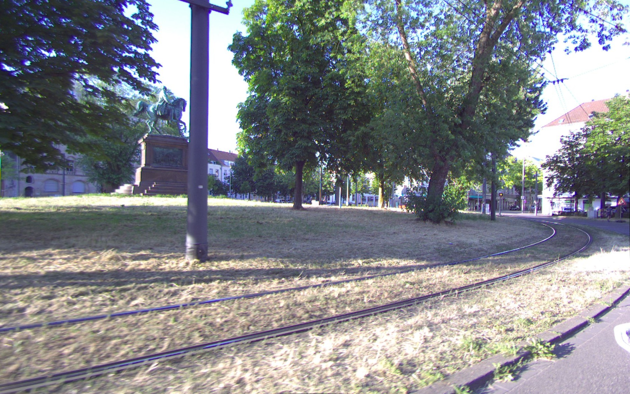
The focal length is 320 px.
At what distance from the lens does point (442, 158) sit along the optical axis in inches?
642

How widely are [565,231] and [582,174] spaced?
104 feet

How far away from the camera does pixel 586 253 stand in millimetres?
10210

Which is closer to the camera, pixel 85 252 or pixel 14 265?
pixel 14 265

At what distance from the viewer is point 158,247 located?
7544mm

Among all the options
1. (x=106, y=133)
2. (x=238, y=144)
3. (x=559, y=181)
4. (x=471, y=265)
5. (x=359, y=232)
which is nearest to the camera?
(x=471, y=265)

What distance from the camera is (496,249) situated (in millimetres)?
10597

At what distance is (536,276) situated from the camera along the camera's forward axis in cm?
700

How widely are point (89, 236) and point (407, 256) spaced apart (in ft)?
26.2

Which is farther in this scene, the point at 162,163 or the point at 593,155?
the point at 593,155

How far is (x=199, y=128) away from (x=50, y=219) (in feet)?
26.9

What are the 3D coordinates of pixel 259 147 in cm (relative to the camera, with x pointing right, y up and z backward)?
(-358, 308, -1996)

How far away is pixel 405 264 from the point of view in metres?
7.92

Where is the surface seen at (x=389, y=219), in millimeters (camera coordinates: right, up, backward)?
(3739, -986, -16640)

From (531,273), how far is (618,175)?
40.8 meters

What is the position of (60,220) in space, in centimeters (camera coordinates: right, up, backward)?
(-850, -67, -1068)

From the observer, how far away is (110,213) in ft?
43.3

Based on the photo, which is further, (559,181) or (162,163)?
(559,181)

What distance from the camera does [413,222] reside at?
1581 cm

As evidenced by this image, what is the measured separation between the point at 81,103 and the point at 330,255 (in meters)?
7.23

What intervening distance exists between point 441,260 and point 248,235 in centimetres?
543

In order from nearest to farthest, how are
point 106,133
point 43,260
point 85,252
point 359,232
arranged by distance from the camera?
point 43,260 → point 85,252 → point 106,133 → point 359,232

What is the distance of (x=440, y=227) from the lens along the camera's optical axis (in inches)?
586
